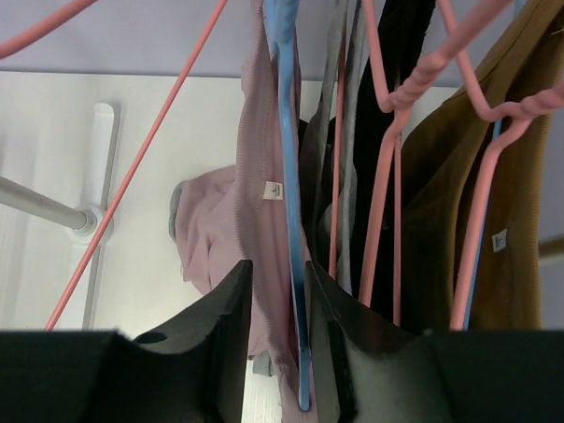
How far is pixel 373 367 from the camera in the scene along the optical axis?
4.3 cm

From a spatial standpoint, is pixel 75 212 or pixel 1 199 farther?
pixel 75 212

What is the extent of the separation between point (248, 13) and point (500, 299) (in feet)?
1.369

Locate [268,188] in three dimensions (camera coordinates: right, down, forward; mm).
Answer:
(-9, -15, 238)

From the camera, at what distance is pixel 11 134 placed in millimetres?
554

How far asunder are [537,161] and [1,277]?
24.61 inches

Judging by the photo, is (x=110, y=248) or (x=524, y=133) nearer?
(x=524, y=133)

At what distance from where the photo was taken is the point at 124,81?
0.578 meters

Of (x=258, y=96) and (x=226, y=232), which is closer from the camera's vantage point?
(x=258, y=96)

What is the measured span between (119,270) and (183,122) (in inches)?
9.37

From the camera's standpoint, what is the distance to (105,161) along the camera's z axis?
20.75 inches

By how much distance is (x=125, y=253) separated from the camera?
0.514 metres

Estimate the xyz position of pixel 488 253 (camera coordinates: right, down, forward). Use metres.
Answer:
(0.127, 0.026, 0.223)

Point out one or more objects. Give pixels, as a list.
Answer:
- blue hanger (292, 206)

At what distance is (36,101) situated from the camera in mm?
568

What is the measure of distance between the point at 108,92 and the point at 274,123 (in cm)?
45.0

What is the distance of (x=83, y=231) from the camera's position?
48.8 cm

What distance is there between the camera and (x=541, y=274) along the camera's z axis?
0.488 m
